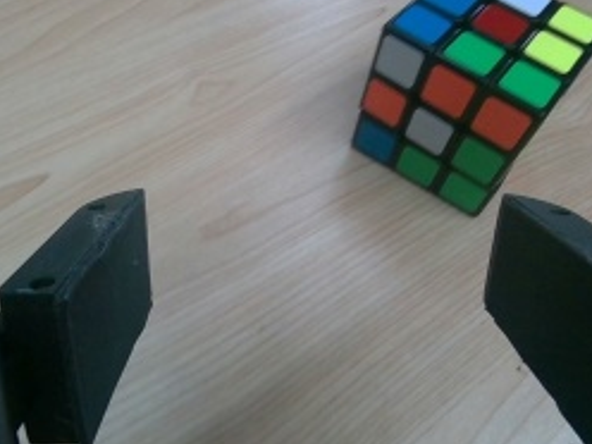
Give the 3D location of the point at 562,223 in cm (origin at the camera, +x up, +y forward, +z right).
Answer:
(0.0, 8.7, 4.4)

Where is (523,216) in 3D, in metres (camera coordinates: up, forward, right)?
(0.001, 0.091, 0.039)

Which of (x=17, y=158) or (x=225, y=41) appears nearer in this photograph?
(x=17, y=158)

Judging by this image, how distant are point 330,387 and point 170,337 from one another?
0.170 ft

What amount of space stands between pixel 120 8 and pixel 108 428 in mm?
186

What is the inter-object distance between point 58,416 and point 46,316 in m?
0.01

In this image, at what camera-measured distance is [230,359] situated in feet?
0.53

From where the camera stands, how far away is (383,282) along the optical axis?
0.18 m

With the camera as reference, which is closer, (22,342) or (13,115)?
(22,342)

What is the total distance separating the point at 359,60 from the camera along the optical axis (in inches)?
9.23

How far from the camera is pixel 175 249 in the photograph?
0.18 metres

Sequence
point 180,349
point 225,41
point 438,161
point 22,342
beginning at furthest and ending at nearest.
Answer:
point 225,41 > point 438,161 > point 180,349 > point 22,342

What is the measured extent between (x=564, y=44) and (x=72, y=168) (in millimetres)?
174

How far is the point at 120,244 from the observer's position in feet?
0.28

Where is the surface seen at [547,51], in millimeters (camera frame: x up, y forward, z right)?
(53, 163, 78)

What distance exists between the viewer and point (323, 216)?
19.0cm

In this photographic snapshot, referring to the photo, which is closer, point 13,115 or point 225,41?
point 13,115

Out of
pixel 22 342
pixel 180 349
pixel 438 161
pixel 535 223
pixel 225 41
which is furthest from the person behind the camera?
pixel 225 41

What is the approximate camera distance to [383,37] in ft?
0.54

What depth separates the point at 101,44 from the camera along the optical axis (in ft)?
0.73

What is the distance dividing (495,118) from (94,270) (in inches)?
5.19

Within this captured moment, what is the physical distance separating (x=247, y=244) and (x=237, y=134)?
1.95 inches

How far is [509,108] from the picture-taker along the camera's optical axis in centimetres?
15.7
